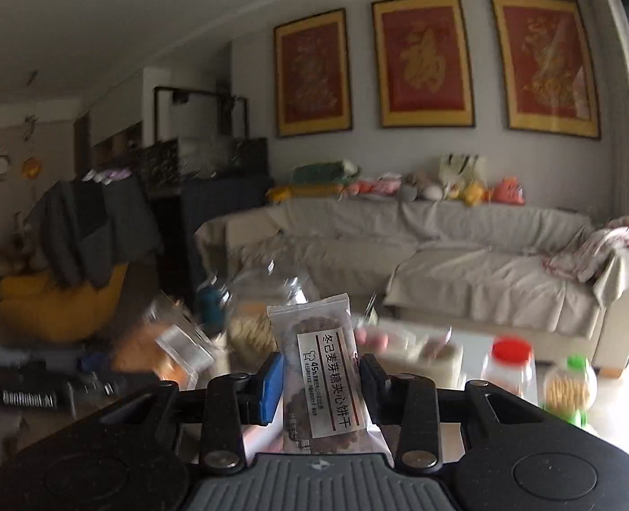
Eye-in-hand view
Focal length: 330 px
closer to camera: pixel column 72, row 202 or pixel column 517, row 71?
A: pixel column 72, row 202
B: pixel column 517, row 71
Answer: A: pixel column 72, row 202
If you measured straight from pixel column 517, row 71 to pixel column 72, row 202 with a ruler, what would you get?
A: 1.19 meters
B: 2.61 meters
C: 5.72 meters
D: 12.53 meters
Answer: B: 2.61 meters
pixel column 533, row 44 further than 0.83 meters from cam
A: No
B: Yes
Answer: B: Yes
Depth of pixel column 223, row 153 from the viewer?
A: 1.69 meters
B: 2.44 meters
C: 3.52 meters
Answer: B: 2.44 meters
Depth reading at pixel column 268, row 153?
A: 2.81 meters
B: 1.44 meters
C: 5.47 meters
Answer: A: 2.81 meters
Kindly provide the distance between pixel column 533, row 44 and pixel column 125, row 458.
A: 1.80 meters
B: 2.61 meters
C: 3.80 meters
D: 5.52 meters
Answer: B: 2.61 meters
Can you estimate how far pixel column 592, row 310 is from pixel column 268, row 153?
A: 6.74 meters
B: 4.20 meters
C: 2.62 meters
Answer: C: 2.62 meters
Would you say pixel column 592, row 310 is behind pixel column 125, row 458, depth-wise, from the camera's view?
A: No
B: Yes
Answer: B: Yes
